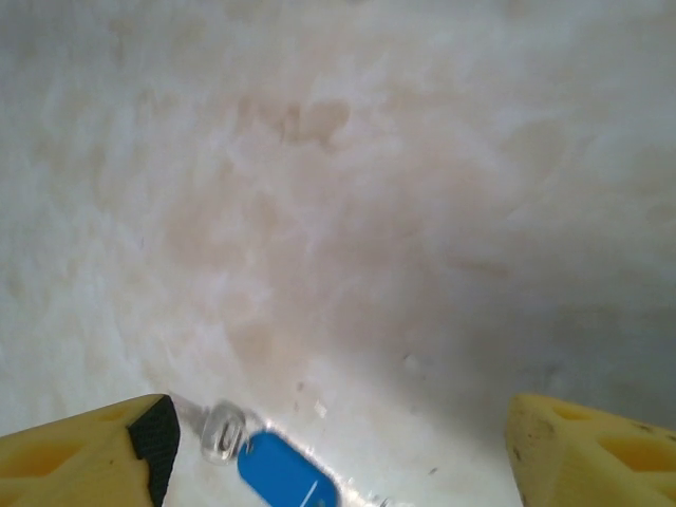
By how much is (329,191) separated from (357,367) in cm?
8.3

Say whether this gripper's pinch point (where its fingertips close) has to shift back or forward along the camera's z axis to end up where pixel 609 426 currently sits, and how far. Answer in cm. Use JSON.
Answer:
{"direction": "back", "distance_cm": 2.0}

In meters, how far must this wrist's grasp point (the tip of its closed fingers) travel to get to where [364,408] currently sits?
0.076

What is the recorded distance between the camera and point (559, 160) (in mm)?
157

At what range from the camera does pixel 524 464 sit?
0.085 meters

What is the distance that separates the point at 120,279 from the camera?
0.249 m

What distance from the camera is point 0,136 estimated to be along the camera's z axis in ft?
1.206

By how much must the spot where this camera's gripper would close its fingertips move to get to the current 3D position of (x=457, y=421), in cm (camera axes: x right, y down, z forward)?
(4.2, 2.3, 5.5)

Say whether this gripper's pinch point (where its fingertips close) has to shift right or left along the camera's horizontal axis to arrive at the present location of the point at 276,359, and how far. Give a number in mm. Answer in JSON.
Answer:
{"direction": "left", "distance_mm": 29}

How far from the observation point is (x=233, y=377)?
197 mm

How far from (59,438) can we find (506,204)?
155 mm

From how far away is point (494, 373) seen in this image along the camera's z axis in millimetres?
149

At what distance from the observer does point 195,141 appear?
0.821ft

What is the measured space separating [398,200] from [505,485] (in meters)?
0.114

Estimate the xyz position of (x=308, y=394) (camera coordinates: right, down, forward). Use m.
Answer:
(-0.013, 0.058, 0.178)

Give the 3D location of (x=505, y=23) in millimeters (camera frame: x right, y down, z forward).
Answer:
(73, -102, 180)

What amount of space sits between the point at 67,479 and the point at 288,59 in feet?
0.738

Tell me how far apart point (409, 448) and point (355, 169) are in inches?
4.77

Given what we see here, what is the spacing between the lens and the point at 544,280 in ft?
0.489

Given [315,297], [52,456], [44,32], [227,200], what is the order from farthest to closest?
1. [44,32]
2. [227,200]
3. [315,297]
4. [52,456]

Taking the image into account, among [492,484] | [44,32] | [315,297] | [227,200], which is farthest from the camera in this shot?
[44,32]

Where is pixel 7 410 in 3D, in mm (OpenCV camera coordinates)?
(-211, 97, 263)

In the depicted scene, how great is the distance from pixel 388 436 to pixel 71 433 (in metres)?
0.113

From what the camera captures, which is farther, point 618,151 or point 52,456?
point 618,151

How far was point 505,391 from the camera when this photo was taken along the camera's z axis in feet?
0.479

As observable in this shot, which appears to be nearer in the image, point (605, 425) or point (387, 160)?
point (605, 425)
